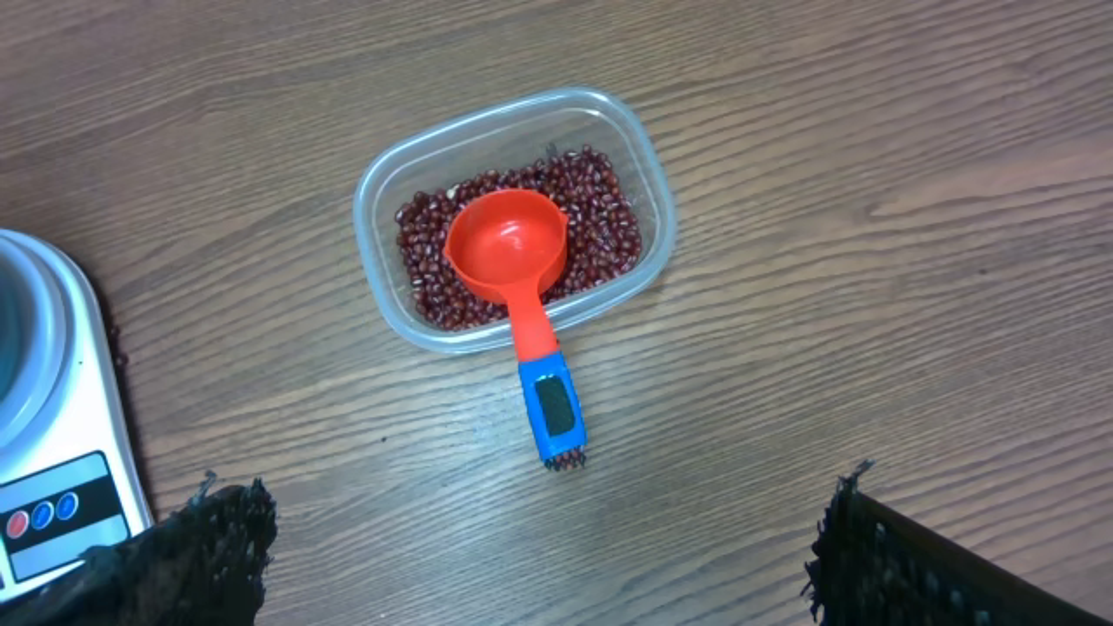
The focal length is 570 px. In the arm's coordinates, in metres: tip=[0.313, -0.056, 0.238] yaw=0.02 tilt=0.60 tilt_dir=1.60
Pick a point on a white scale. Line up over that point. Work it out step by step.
White scale: at (75, 510)
Going straight down, the gripper lands at: (553, 450)
Offset right in the image: about -0.272 m
Offset up in the image: about -0.044 m
Image right, in the arm's axes = (cos(yaw), sin(yaw)) = (cos(0.02), sin(0.02)) = (1.000, 0.020)
Image up, in the arm's axes = (-sin(yaw), cos(yaw)) = (-0.020, 1.000)
Move = offset right * image right + offset up * image up = -0.272 * (1.000, 0.020) + (-0.044) * (-0.020, 1.000) = (-0.271, -0.049) m
Goal = tip + move = (0.313, -0.056) + (-0.271, -0.049) = (0.042, -0.105) m
Distance to move = sqrt((-0.271)^2 + (-0.049)^2) = 0.275 m
Lined up already (within 0.02 m)? 0.275 >= 0.02, so no
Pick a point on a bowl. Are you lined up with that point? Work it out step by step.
Bowl: at (499, 138)
Going straight down, the gripper lands at: (553, 450)
Offset right in the image: about -0.031 m
Offset up in the image: about 0.163 m
Image right, in the arm's axes = (cos(yaw), sin(yaw)) = (cos(0.02), sin(0.02)) = (1.000, 0.020)
Image up, in the arm's axes = (-sin(yaw), cos(yaw)) = (-0.020, 1.000)
Move = offset right * image right + offset up * image up = -0.031 * (1.000, 0.020) + 0.163 * (-0.020, 1.000) = (-0.034, 0.162) m
Goal = tip + move = (0.313, -0.056) + (-0.034, 0.162) = (0.279, 0.106) m
Distance to move = sqrt((-0.034)^2 + 0.162^2) = 0.166 m
Lined up (within 0.02 m)? 0.166 >= 0.02, so no
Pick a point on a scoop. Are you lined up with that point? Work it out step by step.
Scoop: at (508, 233)
Going straight down, the gripper lands at: (553, 450)
Offset right in the image: about -0.027 m
Offset up in the image: about 0.116 m
Image right, in the arm's axes = (cos(yaw), sin(yaw)) = (cos(0.02), sin(0.02)) = (1.000, 0.020)
Image up, in the arm's axes = (-sin(yaw), cos(yaw)) = (-0.020, 1.000)
Move = offset right * image right + offset up * image up = -0.027 * (1.000, 0.020) + 0.116 * (-0.020, 1.000) = (-0.029, 0.115) m
Goal = tip + move = (0.313, -0.056) + (-0.029, 0.115) = (0.284, 0.059) m
Distance to move = sqrt((-0.029)^2 + 0.115^2) = 0.119 m
Lined up (within 0.02 m)? 0.119 >= 0.02, so no
